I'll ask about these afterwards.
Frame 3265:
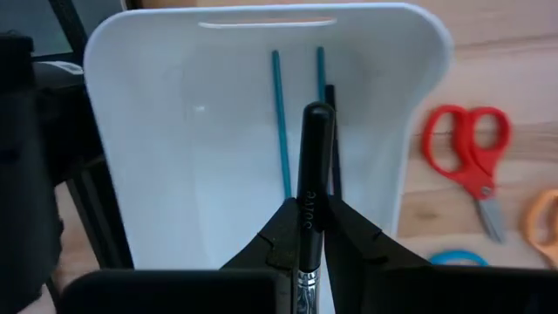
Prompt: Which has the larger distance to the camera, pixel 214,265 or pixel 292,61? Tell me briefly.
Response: Pixel 214,265.

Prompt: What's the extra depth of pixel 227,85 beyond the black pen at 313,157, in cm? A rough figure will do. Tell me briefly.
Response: Around 9cm deeper.

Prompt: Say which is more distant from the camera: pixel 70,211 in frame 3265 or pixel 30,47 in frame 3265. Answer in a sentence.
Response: Pixel 70,211 in frame 3265, it's more distant.

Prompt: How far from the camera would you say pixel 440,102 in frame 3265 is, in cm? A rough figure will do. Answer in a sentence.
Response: It's roughly 19cm from the lens.

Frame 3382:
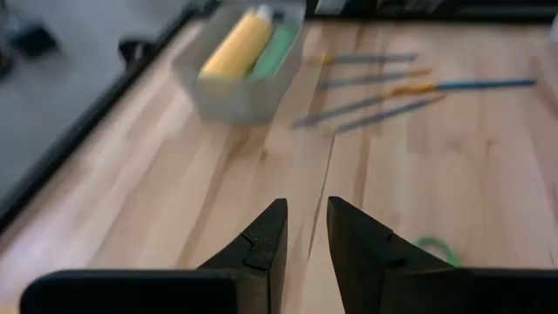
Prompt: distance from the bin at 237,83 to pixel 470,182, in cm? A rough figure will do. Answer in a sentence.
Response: They're about 28cm apart.

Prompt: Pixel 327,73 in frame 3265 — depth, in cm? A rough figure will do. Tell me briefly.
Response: About 18cm from the camera.

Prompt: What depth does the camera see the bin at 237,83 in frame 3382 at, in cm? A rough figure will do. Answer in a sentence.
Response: I'd estimate 33cm.

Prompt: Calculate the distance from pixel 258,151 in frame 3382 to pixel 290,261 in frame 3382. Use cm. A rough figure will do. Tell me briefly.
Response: Looks like 15cm.

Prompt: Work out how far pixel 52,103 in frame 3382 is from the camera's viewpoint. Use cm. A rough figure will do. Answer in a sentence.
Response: Pixel 52,103 in frame 3382 sits about 205cm away.

